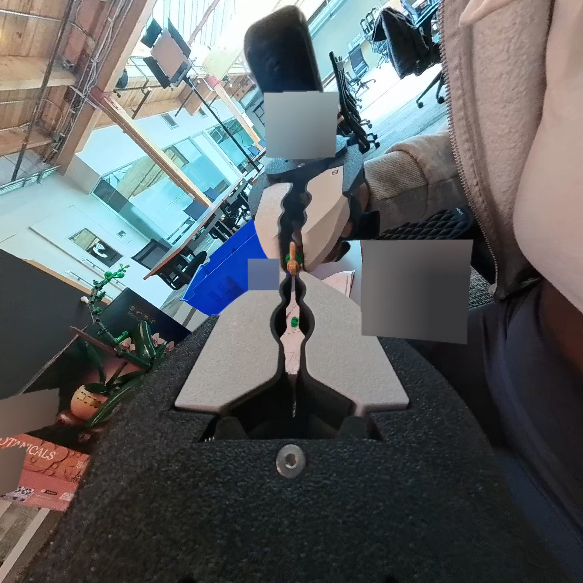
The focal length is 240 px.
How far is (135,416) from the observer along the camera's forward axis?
0.062 meters

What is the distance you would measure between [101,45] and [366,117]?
373.3cm

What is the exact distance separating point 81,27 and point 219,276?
4.984 m

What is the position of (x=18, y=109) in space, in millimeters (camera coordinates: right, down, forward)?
(-3899, -2600, 3488)

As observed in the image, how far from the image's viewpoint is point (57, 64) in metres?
3.264

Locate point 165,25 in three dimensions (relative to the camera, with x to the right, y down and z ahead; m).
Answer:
(-0.853, -1.800, 1.658)

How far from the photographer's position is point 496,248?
0.766 ft

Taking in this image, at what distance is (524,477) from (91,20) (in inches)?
209.66

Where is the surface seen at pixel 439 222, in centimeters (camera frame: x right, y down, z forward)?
(22.2, -10.4, 36.8)

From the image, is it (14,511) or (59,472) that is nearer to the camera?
(59,472)

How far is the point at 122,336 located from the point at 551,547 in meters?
0.482

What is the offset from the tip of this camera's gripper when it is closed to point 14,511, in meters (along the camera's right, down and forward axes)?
(-2.286, 1.819, 1.872)

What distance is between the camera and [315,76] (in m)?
0.177

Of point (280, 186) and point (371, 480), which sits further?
point (280, 186)

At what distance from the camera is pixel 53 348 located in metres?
0.433

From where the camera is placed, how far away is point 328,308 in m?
0.097

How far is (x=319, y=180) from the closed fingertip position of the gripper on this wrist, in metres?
0.082

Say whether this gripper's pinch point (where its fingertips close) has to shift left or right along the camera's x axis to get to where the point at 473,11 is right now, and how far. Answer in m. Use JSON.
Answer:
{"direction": "right", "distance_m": 0.073}

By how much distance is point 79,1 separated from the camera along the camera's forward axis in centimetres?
282.8

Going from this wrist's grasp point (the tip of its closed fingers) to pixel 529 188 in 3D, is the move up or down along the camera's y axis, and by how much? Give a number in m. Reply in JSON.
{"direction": "up", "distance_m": 0.059}

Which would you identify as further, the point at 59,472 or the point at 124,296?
the point at 124,296

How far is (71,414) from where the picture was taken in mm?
331

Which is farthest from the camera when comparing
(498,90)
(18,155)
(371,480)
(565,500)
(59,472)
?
(18,155)

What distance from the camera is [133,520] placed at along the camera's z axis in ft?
0.139

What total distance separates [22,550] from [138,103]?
637.5 cm

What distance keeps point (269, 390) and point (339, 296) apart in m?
0.051

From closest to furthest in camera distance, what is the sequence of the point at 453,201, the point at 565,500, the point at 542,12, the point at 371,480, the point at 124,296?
the point at 371,480 → the point at 542,12 → the point at 565,500 → the point at 453,201 → the point at 124,296
